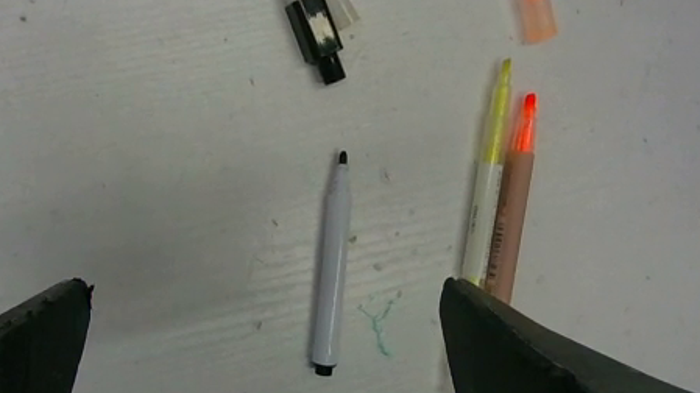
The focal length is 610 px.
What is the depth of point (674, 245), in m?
0.296
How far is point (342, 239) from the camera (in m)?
0.240
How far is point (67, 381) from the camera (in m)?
0.133
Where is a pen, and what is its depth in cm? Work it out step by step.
Location: (339, 197)
Endpoints: (322, 375), (343, 151)
Apparent span = sqrt((343 - 322)^2 + (375 - 151)^2) = 225 px
Physical span ≈ 8.8 cm
Distance = focal length * physical span / apparent span = 610 * 8.8 / 225 = 23.9 cm
